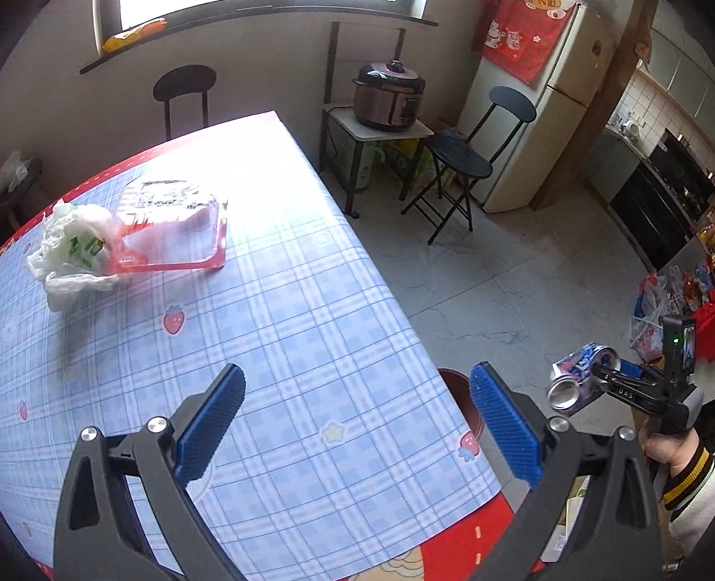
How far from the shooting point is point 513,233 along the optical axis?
1.464 meters

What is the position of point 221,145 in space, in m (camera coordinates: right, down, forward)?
(-0.221, -0.234, 0.373)

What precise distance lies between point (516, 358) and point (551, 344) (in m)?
0.267

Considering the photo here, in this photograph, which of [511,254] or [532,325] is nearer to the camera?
[532,325]

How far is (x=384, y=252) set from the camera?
1240mm

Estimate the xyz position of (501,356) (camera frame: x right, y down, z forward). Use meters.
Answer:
(0.605, 0.278, 1.054)

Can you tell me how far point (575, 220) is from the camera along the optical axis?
173.3cm

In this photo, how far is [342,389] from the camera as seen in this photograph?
0.219 m

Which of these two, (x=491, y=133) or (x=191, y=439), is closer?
(x=191, y=439)

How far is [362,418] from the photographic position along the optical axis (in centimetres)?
20.8

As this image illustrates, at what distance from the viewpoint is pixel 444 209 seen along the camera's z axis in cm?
144.7

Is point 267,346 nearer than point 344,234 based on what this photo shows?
Yes

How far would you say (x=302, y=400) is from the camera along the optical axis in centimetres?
21.1

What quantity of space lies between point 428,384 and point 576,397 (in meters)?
0.225

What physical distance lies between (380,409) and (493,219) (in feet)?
5.203

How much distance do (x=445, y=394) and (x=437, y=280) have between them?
3.371 feet

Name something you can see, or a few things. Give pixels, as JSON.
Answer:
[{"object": "round brown plastic trash bin", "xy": [460, 397]}, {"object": "crumpled white plastic bag", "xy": [69, 250]}, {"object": "clear red-rimmed plastic tray", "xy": [171, 227]}]

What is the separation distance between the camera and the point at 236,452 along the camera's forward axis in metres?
0.180
